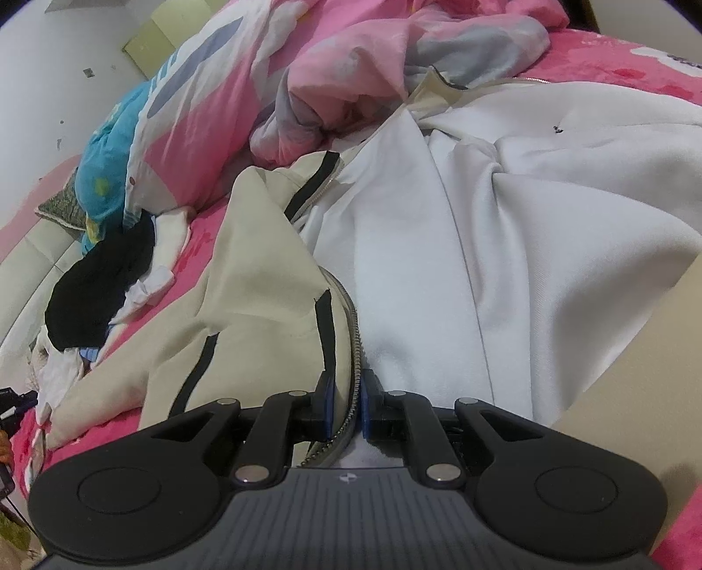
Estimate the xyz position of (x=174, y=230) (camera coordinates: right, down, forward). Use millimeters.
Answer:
(-358, -145, 598)

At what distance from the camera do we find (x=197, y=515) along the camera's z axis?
4.2 centimetres

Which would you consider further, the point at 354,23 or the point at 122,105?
the point at 122,105

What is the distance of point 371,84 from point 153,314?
1.507 feet

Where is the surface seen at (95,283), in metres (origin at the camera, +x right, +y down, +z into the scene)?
(-0.497, -0.034, 0.504)

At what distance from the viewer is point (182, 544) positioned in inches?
1.40

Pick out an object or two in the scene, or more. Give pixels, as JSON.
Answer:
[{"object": "cream jacket", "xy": [246, 280]}]

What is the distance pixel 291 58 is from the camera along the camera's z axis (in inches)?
18.72

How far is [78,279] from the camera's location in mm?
505

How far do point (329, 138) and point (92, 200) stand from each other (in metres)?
0.617

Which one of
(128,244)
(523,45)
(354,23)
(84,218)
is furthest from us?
(84,218)

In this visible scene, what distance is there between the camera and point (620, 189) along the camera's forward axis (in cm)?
11.6

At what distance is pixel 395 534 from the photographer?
42 millimetres

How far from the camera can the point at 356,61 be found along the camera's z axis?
350 millimetres

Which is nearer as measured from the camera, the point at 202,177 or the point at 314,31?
the point at 314,31

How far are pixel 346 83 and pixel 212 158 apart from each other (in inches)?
12.89

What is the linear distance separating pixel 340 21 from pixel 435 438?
68.3 centimetres

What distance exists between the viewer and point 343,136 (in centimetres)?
47.9
